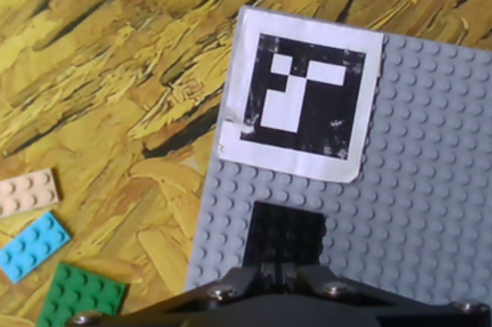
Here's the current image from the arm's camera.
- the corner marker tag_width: 0.066 meters.
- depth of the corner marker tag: 0.275 meters.
